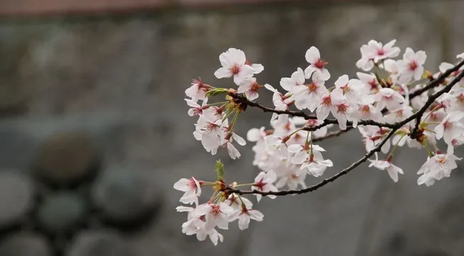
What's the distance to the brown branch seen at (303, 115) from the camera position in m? 0.660 meters
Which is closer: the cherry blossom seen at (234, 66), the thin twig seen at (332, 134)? The cherry blossom
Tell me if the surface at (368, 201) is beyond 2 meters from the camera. No
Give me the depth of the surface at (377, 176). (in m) 1.124 meters
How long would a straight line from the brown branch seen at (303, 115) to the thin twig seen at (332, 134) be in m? 0.120 meters
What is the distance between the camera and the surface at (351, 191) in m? 1.126 meters
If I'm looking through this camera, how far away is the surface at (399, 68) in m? 0.736 meters
